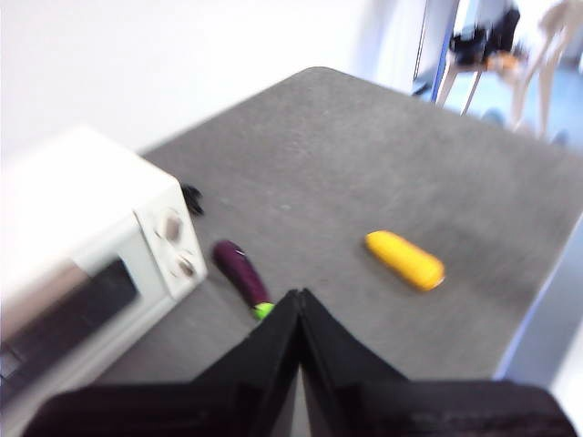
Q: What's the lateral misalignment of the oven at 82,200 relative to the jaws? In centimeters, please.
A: left: 24.2 centimeters
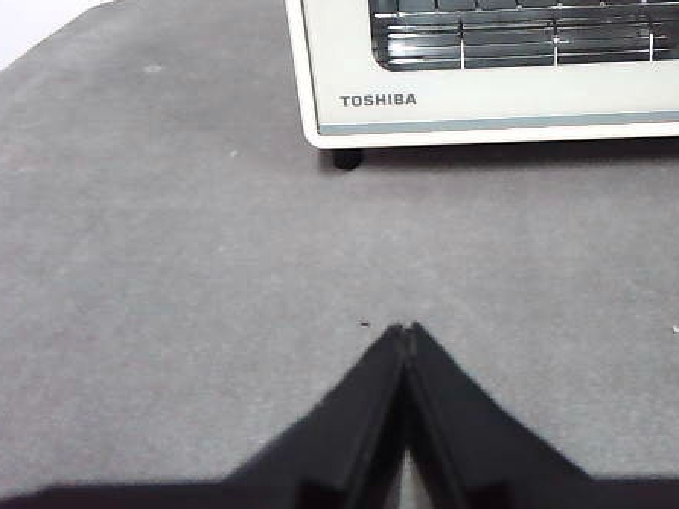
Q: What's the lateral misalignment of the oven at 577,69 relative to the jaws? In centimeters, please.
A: right: 9.1 centimeters
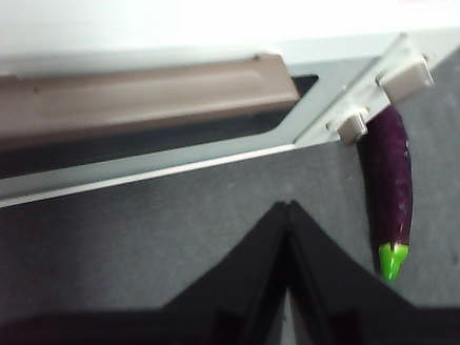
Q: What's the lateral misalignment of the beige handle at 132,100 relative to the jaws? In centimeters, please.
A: left: 6.7 centimeters
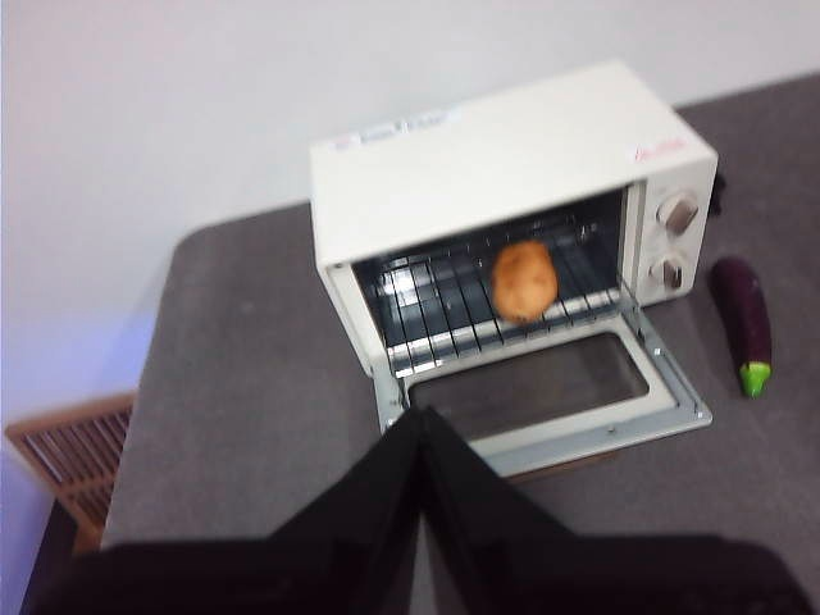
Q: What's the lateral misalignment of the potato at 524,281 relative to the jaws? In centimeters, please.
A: right: 9.6 centimeters
